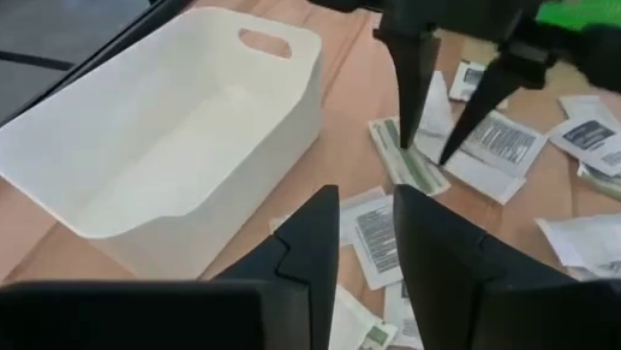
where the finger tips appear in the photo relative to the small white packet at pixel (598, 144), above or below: Below.
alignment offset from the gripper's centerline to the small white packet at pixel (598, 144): Right 19 centimetres; down 5 centimetres.
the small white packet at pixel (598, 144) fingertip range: 27 centimetres.
